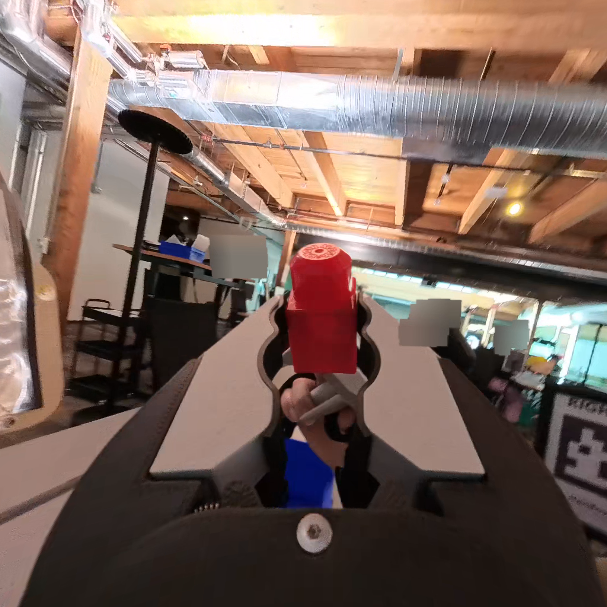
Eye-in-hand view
- Which of the block at pixel <320, 331> and the worktop at pixel <11, 566> is the camera farther from?
= worktop
- Has the surface at <514, 395> got more than 23 feet of space between it and the camera? Write 1 for yes and 0 for no.
= 0
- the silver duct at pixel <392, 110> further than 5 feet from cam
Write 1 for yes and 0 for no.
= 1
- Can you tell me whether the marker board at pixel <604, 466> or the surface at <342, 378> is closer to the camera?
= surface at <342, 378>
- distance from the surface at <342, 378> to the marker board at pixel <604, 466> (feet)? Leave out the unit.
= 2.6
